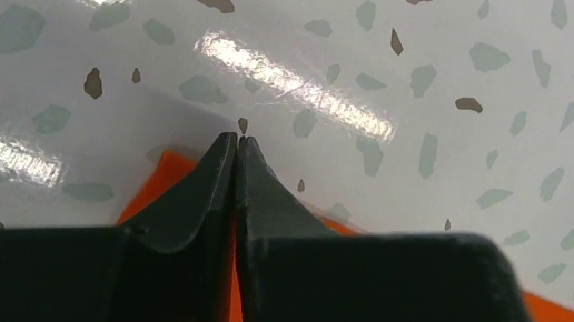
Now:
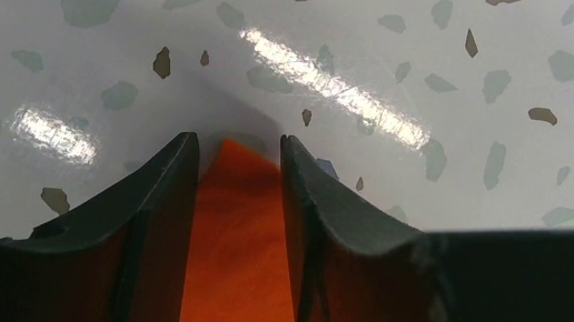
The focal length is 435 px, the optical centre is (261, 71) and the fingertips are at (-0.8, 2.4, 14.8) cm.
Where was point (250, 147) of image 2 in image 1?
[189, 158]
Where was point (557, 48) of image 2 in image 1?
[477, 40]
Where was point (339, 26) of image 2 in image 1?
[268, 34]
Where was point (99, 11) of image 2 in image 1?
[24, 36]
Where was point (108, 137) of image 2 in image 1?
[43, 162]
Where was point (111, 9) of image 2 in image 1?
[36, 33]
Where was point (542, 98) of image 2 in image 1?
[466, 88]
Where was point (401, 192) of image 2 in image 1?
[341, 189]
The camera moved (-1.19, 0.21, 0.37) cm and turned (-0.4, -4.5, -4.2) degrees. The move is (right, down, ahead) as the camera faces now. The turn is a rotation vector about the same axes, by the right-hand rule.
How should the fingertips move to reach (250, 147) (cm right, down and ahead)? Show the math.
Match in image 1: (189, 158)
Lens distortion: small
Corrected for the turn = (189, 158) rotated by (0.4, 4.5, 4.2) degrees = (218, 150)
Shift in x = 218 - 250 = -32 px
Pixels from centre = 218 - 261 = -43 px
Depth = (focal length · move right - pixels from centre · move ahead) / shift = (435 · (-1.19) - (-43) · 0.37) / (-32) = (-517.65 - (-15.91)) / (-32) = -501.74 / (-32) = 15.7 cm
Right of the camera = (x - centre x) · depth / focal length = (250 - 261) · 15.7 / 435 = -0.4 cm
Down from the camera = (y - centre y) · depth / focal length = (147 - 71) · 15.7 / 435 = 2.7 cm
Offset = (right, down, depth) - fingertips = (-0.4, 2.7, 15.7) - (-0.8, 2.4, 14.8) = (0.4, 0.3, 0.9) cm
Would the fingertips close on that exact spot? yes
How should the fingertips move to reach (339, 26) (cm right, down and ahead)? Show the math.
Match in image 1: (268, 34)
Lens distortion: small
Corrected for the turn = (268, 34) rotated by (0.4, 4.5, 4.2) degrees = (305, 33)
Shift in x = 305 - 339 = -34 px
Pixels from centre = 305 - 261 = 44 px
Depth = (focal length · move right - pixels from centre · move ahead) / shift = (435 · (-1.19) - 44 · 0.37) / (-34) = (-517.65 - 16.28) / (-34) = -533.93 / (-34) = 15.7 cm
Right of the camera = (x - centre x) · depth / focal length = (339 - 261) · 15.7 / 435 = 2.8 cm
Down from the camera = (y - centre y) · depth / focal length = (26 - 71) · 15.7 / 435 = -1.6 cm
Offset = (right, down, depth) - fingertips = (2.8, -1.6, 15.7) - (-0.8, 2.4, 14.8) = (3.6, -4.0, 0.9) cm
Would the fingertips close on that exact spot? no
